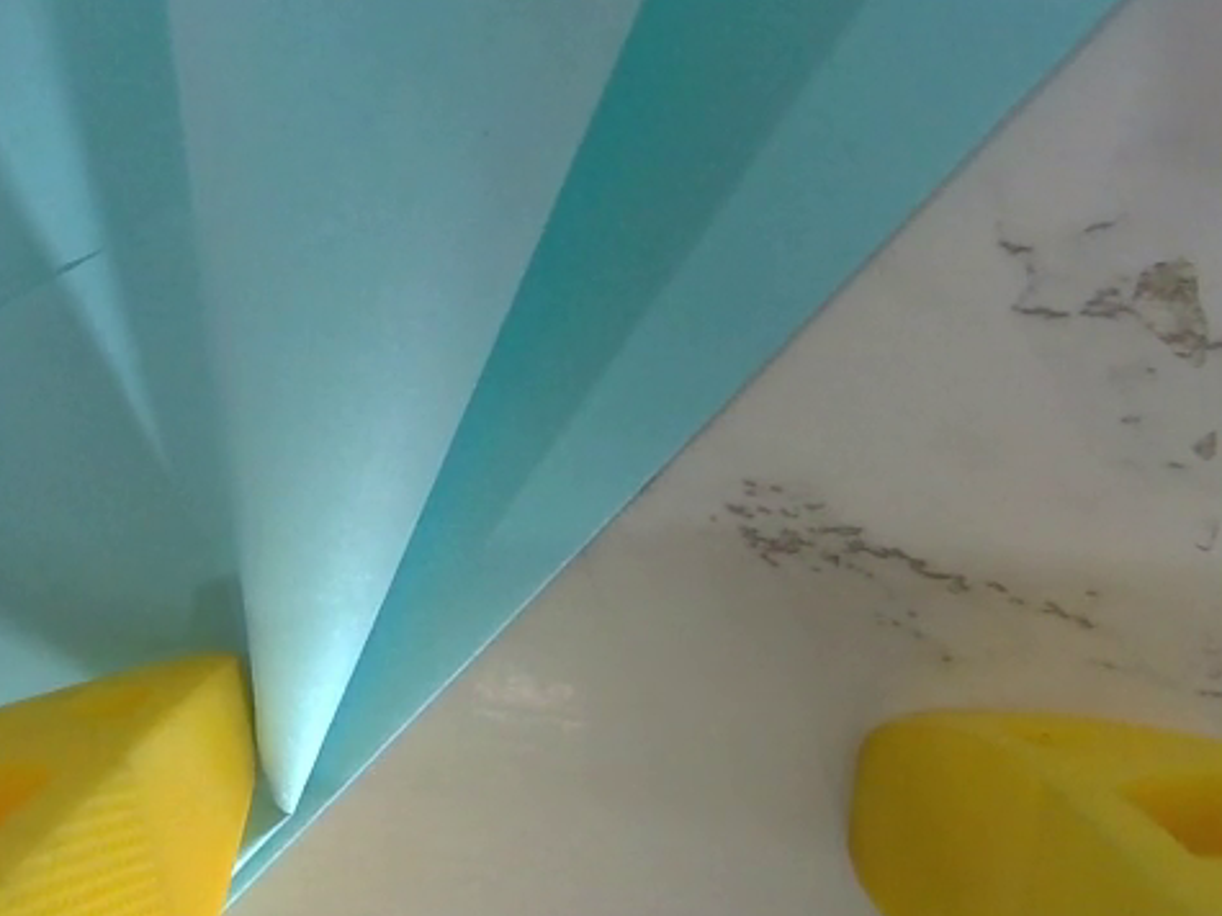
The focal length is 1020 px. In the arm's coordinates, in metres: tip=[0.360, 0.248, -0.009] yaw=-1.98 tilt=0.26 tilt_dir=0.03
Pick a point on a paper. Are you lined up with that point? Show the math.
Paper: pixel (212, 297)
Going straight down, the gripper lands at: (587, 710)
Offset right in the picture ≈ -0.030 m
Offset up in the picture ≈ 0.039 m
Picture right, in the arm's axes = (cos(yaw), sin(yaw)) = (cos(-1.98), sin(-1.98)) = (-0.398, -0.917)
Picture up, in the arm's axes = (-sin(yaw), cos(yaw)) = (0.917, -0.398)
Move = offset right × picture right + offset up × picture up = -0.030 × (-0.398, -0.917) + 0.039 × (0.917, -0.398) = (0.048, 0.012) m
New position = tip + move = (0.360, 0.248) + (0.048, 0.012) = (0.408, 0.260) m
Distance to move = √(0.048² + 0.012²) = 0.049 m
Lined up (within 0.02 m)? 0.049 ≥ 0.02, so no
